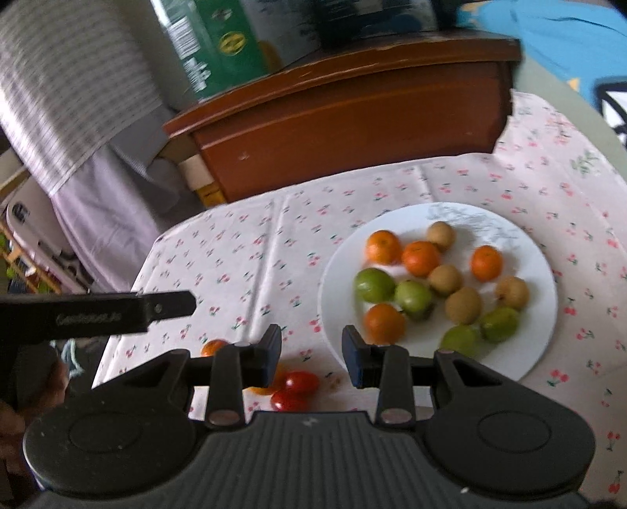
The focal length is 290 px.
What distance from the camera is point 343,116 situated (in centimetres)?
32.9

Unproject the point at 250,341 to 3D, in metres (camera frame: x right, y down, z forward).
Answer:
(-0.054, 0.071, 0.255)

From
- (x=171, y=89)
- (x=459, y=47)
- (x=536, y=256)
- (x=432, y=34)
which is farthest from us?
(x=171, y=89)

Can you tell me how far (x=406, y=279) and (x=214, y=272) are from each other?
22.4cm

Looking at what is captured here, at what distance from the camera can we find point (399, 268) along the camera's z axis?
25.0 centimetres

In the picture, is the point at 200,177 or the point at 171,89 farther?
the point at 171,89

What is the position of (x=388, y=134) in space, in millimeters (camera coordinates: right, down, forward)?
(101, -166, 339)

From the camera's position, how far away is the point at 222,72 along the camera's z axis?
288 millimetres

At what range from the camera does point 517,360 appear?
0.15 metres

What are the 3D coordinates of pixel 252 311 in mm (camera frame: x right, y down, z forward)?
(-57, 47, 280)

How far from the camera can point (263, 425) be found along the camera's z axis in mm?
53

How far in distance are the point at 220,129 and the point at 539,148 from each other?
0.40 meters

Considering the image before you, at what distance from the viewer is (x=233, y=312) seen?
288 mm

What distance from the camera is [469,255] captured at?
234mm

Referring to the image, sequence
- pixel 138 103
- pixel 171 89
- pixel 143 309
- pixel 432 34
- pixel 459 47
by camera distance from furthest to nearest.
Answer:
pixel 171 89, pixel 138 103, pixel 432 34, pixel 459 47, pixel 143 309

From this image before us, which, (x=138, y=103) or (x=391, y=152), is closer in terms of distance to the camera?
(x=391, y=152)

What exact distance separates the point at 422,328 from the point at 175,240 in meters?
0.39

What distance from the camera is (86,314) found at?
0.335 ft

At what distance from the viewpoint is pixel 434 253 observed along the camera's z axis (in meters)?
0.22

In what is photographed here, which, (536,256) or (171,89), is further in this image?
(171,89)

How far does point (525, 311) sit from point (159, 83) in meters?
0.87

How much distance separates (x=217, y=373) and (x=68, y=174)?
64.3 centimetres

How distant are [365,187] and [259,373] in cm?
30.8
